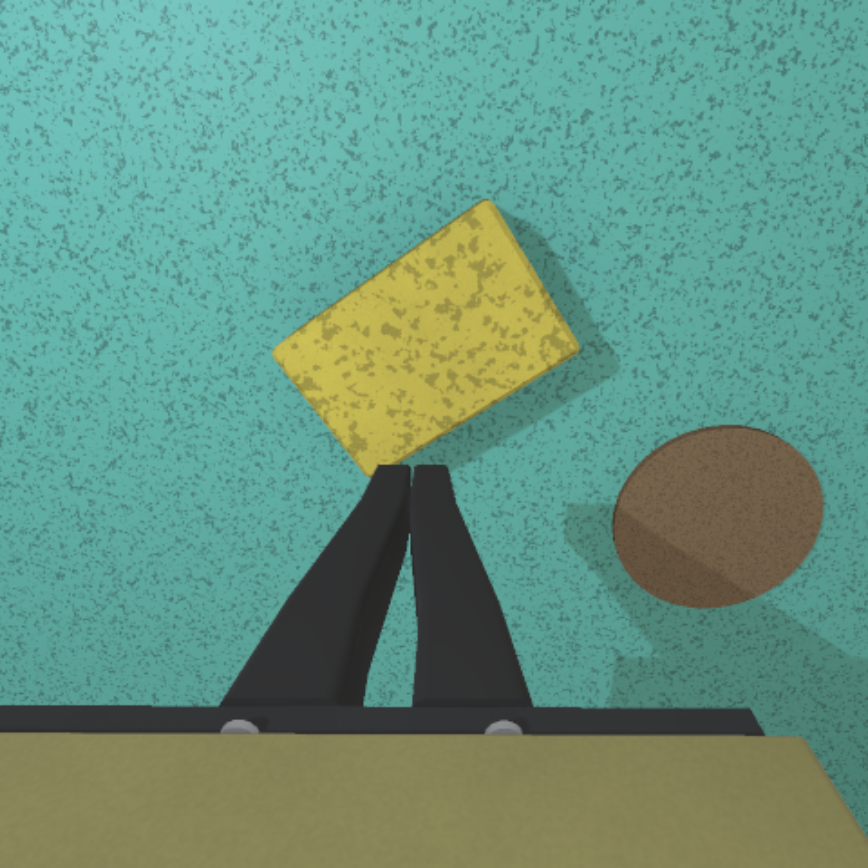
How do I reposition the tool tip sideways and up or down so it's aimed at the sponge (millimeters)? -> It needs 2 mm to the right and 24 mm up.
How do I reposition the tool tip sideways and up or down so it's aimed at the coaster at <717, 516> (millimeters)? -> It needs 125 mm to the right and 59 mm down.
How do I reposition the tool tip sideways and up or down so it's aimed at the surface at <207, 109> (millimeters)? -> It needs 76 mm to the left and 99 mm up.
How do I reposition the tool tip sideways and up or down so it's aimed at the surface at <854, 751> (millimeters)? -> It needs 218 mm to the right and 198 mm down.
What's the approach distance from the fingertips to the surface at <854, 751> (millimeters)? -> 92 mm or so.
Guess how far the sponge is from the lens. Report lengths in millimeters. -> It's roughly 218 mm from the lens.
